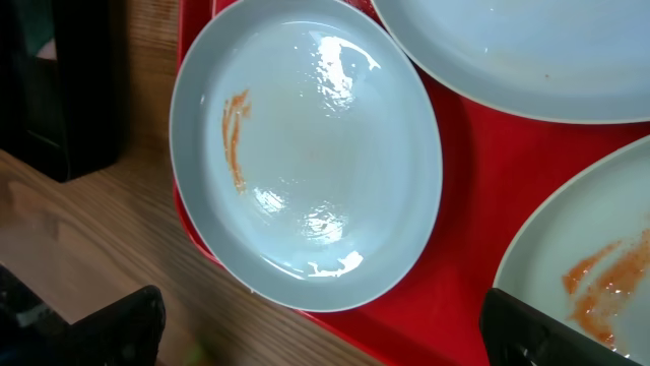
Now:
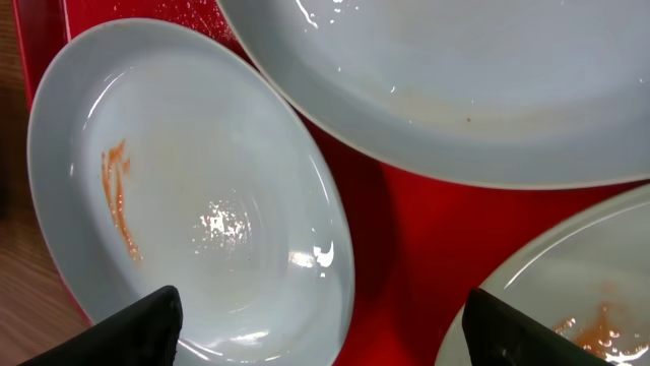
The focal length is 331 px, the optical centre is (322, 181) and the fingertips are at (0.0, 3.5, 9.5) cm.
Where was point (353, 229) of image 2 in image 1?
[444, 169]
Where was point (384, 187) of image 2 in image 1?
[465, 118]
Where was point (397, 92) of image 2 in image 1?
[489, 51]
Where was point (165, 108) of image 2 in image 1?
[288, 64]
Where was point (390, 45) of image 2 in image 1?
[489, 16]
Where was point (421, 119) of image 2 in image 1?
[507, 73]
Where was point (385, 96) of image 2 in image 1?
[479, 55]
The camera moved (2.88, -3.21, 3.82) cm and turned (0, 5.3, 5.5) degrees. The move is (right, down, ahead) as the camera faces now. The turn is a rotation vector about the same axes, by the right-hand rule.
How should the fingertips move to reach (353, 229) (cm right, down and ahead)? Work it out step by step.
Same point in image 1: (444, 169)
Lens distortion: small
Corrected for the turn = (444, 169) rotated by (0, -5.3, -5.5) degrees = (409, 159)
Disparity in y = 159 - 229 = -70 px
Pixels from centre = 159 - 181 = -22 px
Depth = (focal length * move down - pixels from centre * move ahead) / disparity = (331 * (-3.21) - (-22) * 3.82) / (-70) = (-1062.51 - (-84.04)) / (-70) = -978.47 / (-70) = 14.0 cm
Right of the camera = (x - centre x) * depth / focal length = (353 - 322) * 14.0 / 331 = 1.3 cm
Down from the camera = (y - centre y) * depth / focal length = (229 - 181) * 14.0 / 331 = 2.0 cm
From the fingertips = (right, down, depth) - fingertips = (1.3, 2.0, 14.0) - (0.0, 3.5, 9.5) = (1.3, -1.5, 4.5) cm
Would closing now pinch that exact spot? no
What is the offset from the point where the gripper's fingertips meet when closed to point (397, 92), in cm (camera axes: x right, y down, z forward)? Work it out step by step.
Same point in image 1: (489, 51)
Lens distortion: small
Corrected for the turn = (489, 51) rotated by (0, -5.3, -5.5) degrees = (440, 43)
Disparity in y = 43 - 92 = -49 px
Pixels from centre = 43 - 181 = -138 px
Depth = (focal length * move down - pixels from centre * move ahead) / disparity = (331 * (-3.21) - (-138) * 3.82) / (-49) = (-1062.51 - (-527.16)) / (-49) = -535.35 / (-49) = 10.9 cm
Right of the camera = (x - centre x) * depth / focal length = (397 - 322) * 10.9 / 331 = 2.5 cm
Down from the camera = (y - centre y) * depth / focal length = (92 - 181) * 10.9 / 331 = -2.9 cm
From the fingertips = (right, down, depth) - fingertips = (2.5, -2.9, 10.9) - (0.0, 3.5, 9.5) = (2.5, -6.4, 1.4) cm
Would closing now pinch that exact spot? no
